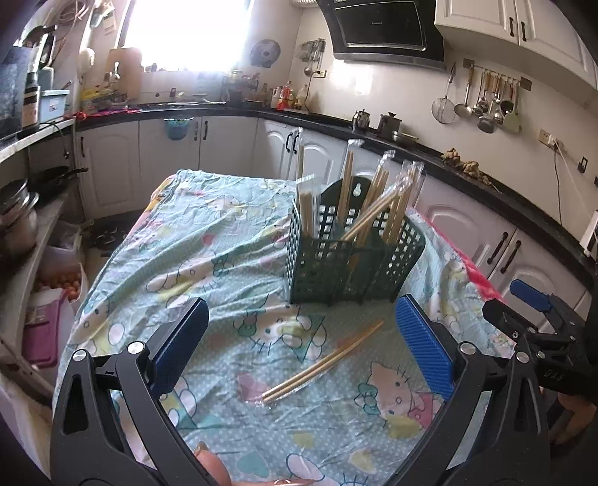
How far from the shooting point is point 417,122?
1.138 meters

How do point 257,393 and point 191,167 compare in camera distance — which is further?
point 191,167

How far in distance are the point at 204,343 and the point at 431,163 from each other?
32.27 inches

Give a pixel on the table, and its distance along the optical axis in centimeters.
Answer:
(209, 239), 37.9 centimeters

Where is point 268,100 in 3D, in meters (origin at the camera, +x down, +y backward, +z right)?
(-1.236, -1.789, -0.268)

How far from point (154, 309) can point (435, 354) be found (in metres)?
0.291

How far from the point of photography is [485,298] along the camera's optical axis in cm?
36.7

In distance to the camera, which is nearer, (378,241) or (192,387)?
(192,387)

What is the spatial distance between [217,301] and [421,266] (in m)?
0.389

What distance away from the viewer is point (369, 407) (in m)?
0.186

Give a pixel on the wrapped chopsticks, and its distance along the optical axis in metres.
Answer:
(323, 362), 0.230 metres

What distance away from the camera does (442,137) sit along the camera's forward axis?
41.16 inches

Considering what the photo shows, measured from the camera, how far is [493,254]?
1.836ft

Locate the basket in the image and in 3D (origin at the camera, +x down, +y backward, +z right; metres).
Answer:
(351, 258), at (0.024, -0.272, 0.063)

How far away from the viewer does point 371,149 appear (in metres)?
0.865

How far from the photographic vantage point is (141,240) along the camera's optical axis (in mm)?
337

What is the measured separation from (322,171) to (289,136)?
1.089 feet

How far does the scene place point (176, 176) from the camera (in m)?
0.567

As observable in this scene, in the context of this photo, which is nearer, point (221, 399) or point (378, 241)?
point (221, 399)

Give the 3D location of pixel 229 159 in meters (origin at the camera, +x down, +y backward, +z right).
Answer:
(-0.550, -1.505, -0.485)
